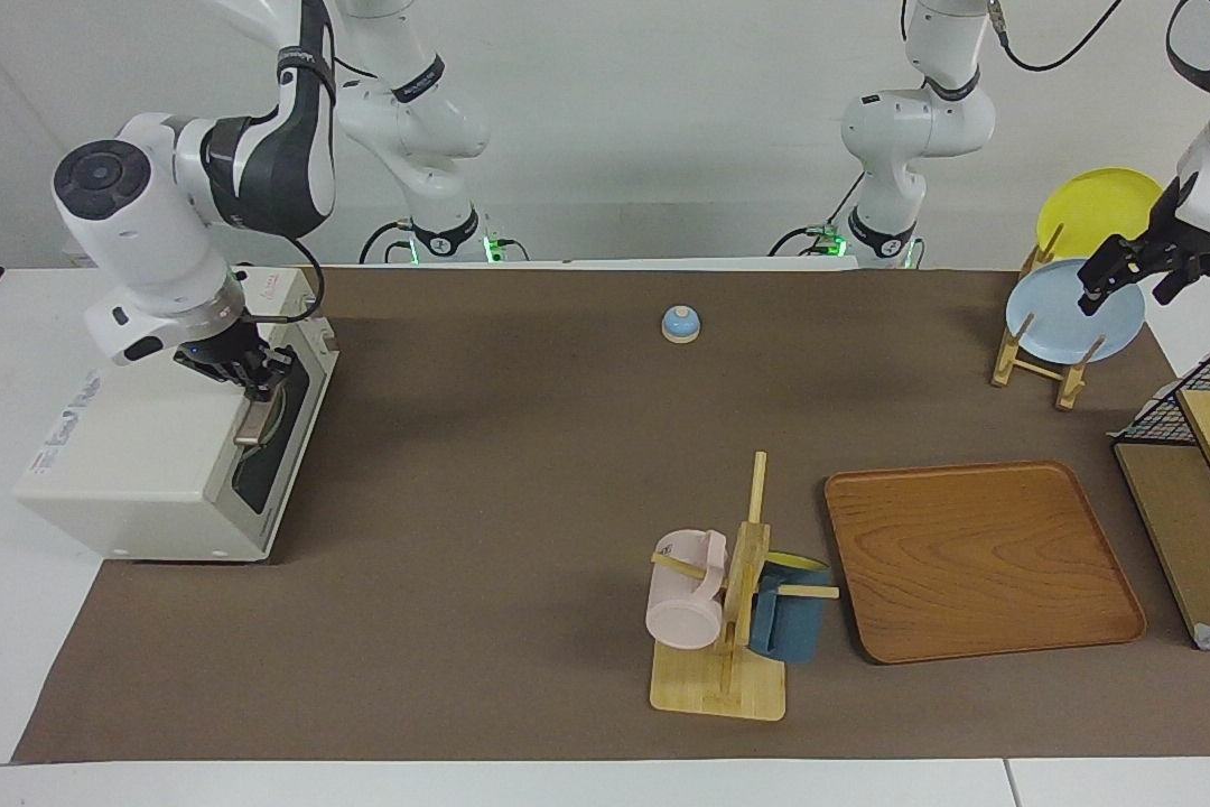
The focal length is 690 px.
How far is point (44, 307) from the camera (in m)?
1.163
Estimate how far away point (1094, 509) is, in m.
0.974
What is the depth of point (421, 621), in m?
0.873
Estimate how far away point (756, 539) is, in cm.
58.4
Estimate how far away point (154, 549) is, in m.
0.845
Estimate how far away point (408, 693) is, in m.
0.823
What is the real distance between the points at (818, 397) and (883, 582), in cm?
30.7
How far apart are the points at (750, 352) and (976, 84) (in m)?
0.537
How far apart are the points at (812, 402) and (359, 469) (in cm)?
68.6
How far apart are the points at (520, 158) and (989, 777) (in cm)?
160.9
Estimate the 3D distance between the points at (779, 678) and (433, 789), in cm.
41.2
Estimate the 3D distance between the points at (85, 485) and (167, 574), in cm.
20.6
